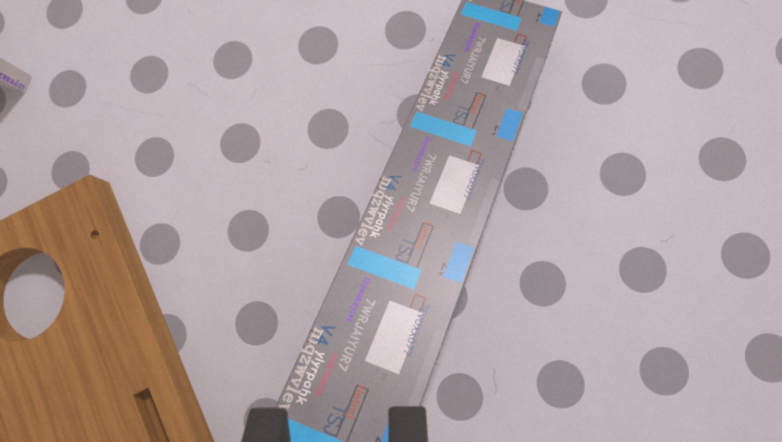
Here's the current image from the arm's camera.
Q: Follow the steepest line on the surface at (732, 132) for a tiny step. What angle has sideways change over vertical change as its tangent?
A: Approximately 90 degrees.
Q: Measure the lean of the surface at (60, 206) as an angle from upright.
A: Approximately 90 degrees.
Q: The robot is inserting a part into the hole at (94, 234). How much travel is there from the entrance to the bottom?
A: Approximately 3 mm.
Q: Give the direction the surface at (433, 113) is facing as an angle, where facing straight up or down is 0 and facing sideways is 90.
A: Approximately 16 degrees.
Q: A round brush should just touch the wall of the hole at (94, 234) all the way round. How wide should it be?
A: Approximately 4 mm.
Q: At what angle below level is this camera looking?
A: Approximately 79 degrees.
